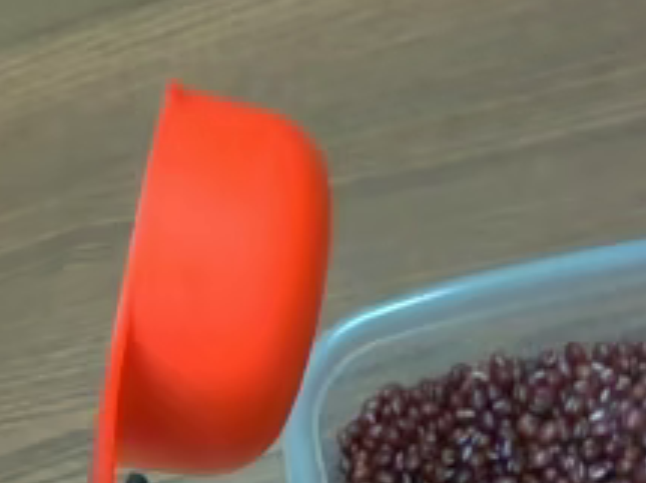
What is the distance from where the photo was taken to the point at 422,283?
1.360 feet

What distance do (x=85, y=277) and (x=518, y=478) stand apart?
221 mm

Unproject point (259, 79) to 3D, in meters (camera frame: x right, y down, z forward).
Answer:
(-0.033, -0.081, 0.499)

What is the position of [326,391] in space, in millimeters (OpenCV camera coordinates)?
(0, 49, 319)

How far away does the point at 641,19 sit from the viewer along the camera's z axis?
1.577 ft

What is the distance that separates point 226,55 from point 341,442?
25.1 centimetres

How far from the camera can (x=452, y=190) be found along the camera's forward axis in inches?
17.34

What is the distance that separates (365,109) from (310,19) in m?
0.072

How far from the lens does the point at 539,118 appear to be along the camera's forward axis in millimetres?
456

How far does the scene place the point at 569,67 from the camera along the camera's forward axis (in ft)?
1.544

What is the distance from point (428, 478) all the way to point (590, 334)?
7.4 centimetres

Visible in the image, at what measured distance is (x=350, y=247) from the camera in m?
0.430

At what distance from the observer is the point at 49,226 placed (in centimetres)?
46.4

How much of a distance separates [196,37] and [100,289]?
0.161 m

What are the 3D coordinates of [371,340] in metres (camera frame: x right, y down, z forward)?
(0.014, 0.032, 0.324)

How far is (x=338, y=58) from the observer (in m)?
0.498

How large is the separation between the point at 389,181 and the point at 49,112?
19.0 centimetres

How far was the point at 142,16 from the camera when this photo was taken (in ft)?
1.782
